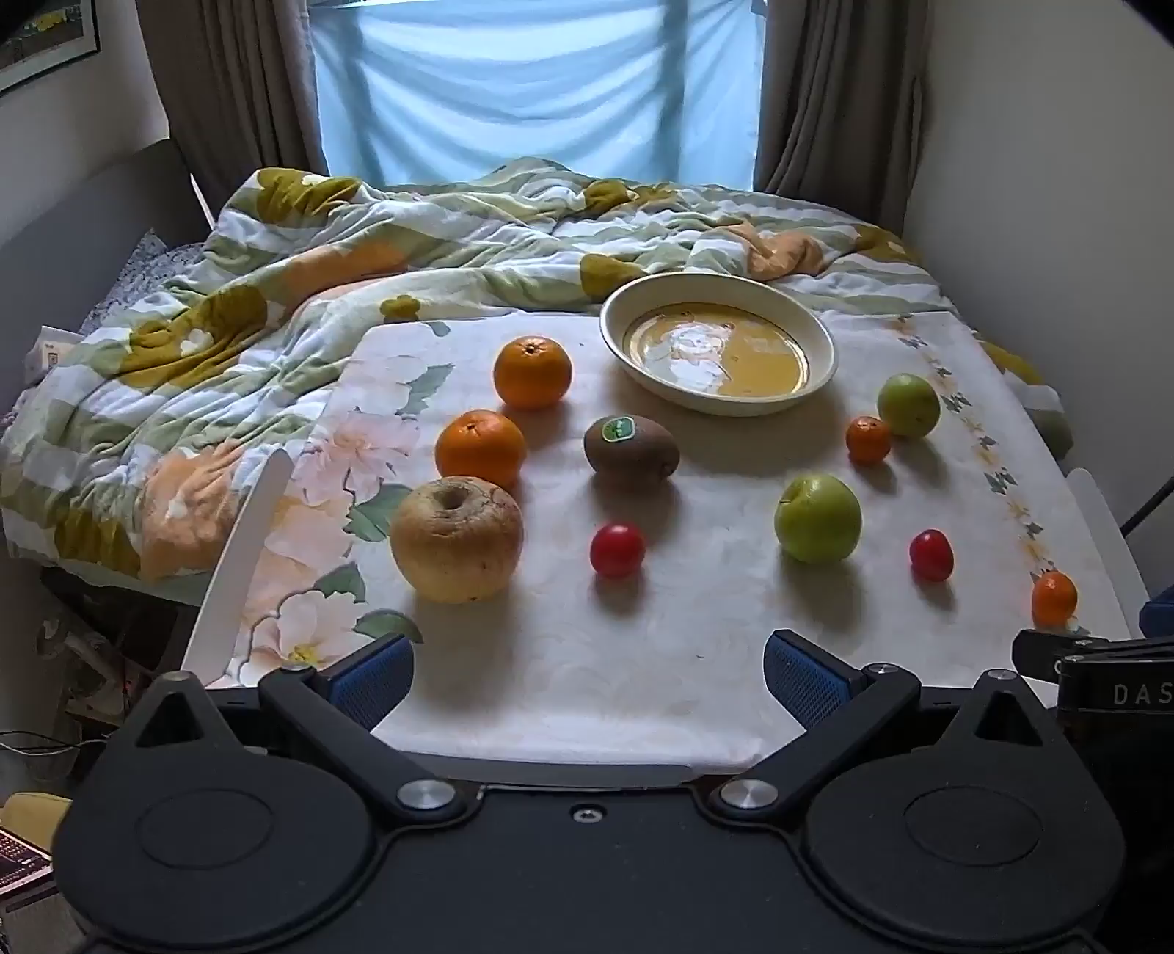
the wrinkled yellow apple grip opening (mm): 71
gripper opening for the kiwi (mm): 39
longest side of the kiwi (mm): 60
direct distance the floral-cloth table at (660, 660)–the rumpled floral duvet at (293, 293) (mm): 948
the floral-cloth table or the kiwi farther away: kiwi
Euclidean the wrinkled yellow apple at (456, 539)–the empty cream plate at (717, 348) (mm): 300
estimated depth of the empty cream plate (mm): 448
